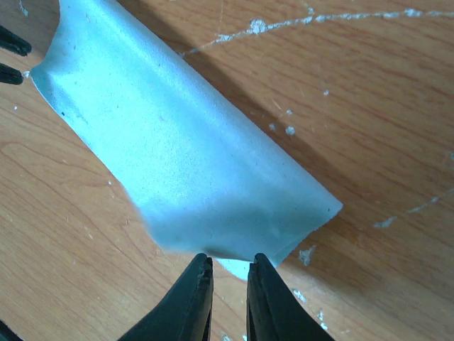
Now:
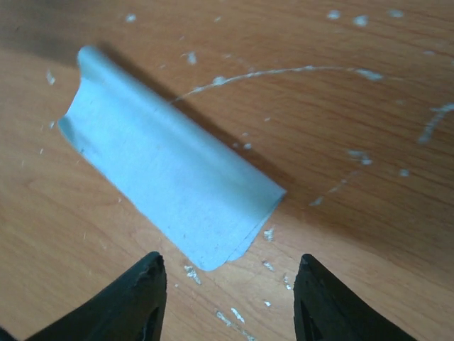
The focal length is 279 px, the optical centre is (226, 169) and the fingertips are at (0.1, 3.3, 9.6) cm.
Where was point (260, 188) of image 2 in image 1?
[305, 198]
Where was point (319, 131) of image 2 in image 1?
[408, 119]
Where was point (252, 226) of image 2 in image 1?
[285, 243]
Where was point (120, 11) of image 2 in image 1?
out of view
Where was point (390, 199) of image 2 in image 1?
out of view
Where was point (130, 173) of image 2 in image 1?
[123, 149]
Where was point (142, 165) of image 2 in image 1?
[140, 140]
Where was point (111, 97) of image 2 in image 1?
[100, 41]
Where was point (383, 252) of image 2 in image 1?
out of view
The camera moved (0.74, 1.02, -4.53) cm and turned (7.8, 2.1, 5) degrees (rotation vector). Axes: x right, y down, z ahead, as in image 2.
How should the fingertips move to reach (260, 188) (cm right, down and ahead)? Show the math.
Same point in image 1: (305, 198)
Lens distortion: small
Corrected for the turn = (305, 198) rotated by (-7.8, -2.1, -5) degrees = (300, 230)
Parallax in y = 230 − 188 = 42 px
Pixels from centre = 230 − 169 = 61 px
Depth = (focal length × move down − pixels from centre × move ahead) / parallax = (279 × 1.02 − 61 × (-4.53)) / 42 = (284.58 − (-276.33)) / 42 = 560.91 / 42 = 13.4 cm
Right of the camera = (x − centre x) × depth / focal length = (260 − 226) × 13.4 / 279 = 1.6 cm
Down from the camera = (y − centre y) × depth / focal length = (188 − 169) × 13.4 / 279 = 0.9 cm
From the fingertips = (right, down, depth) − fingertips = (1.6, 0.9, 13.4) − (0.1, 3.3, 9.6) = (1.5, -2.4, 3.8) cm
Is that point where the fingertips would close? no
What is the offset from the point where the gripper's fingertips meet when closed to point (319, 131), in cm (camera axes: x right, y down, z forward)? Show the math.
Same point in image 1: (408, 119)
Lens distortion: small
Corrected for the turn = (408, 119) rotated by (-7.8, -2.1, -5) degrees = (387, 144)
Parallax in x = 387 − 319 = 68 px
Pixels from centre = 387 − 226 = 161 px
Depth = (focal length × move right − pixels from centre × move ahead) / parallax = (279 × 0.74 − 161 × (-4.53)) / 68 = (206.46 − (-729.33)) / 68 = 935.79 / 68 = 13.8 cm
Right of the camera = (x − centre x) × depth / focal length = (319 − 226) × 13.8 / 279 = 4.6 cm
Down from the camera = (y − centre y) × depth / focal length = (131 − 169) × 13.8 / 279 = -1.9 cm
From the fingertips = (right, down, depth) − fingertips = (4.6, -1.9, 13.8) − (0.1, 3.3, 9.6) = (4.5, -5.2, 4.2) cm
Is that point where the fingertips would close? no
